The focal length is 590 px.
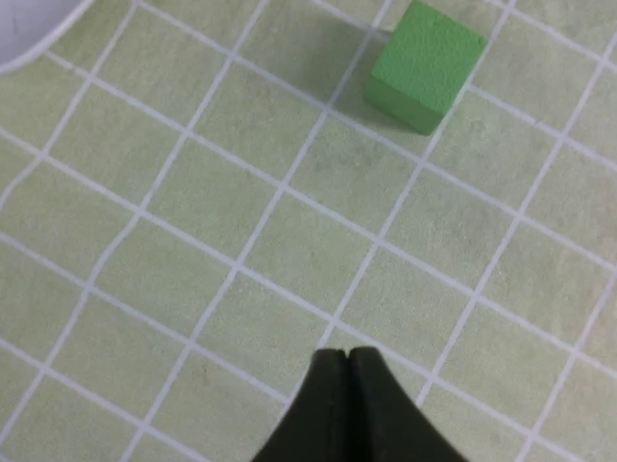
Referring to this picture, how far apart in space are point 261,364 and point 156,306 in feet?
0.169

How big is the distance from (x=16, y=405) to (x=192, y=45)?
0.172 metres

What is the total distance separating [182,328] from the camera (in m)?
0.254

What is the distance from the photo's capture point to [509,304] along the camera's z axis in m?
0.253

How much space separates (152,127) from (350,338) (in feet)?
0.414

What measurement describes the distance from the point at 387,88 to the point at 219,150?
7.8 cm

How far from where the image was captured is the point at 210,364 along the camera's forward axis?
252mm

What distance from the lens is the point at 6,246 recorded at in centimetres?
25.8

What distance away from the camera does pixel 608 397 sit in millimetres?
248

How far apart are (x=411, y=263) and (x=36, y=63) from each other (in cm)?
18.6

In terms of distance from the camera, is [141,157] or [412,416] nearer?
[412,416]

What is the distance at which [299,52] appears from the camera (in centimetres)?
26.4

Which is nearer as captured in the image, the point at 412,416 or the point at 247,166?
the point at 412,416

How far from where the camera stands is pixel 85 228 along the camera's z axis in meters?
0.258

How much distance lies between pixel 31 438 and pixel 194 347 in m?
0.077

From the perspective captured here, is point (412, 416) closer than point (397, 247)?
Yes

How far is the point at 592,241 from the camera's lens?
10.04 inches

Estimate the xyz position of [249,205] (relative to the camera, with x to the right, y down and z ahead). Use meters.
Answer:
(-0.026, -0.011, 0.258)

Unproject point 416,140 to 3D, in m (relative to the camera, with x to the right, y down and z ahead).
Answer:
(0.048, -0.040, 0.260)

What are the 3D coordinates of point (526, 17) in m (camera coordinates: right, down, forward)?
(0.097, -0.095, 0.264)

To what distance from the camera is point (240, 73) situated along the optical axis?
0.863 ft
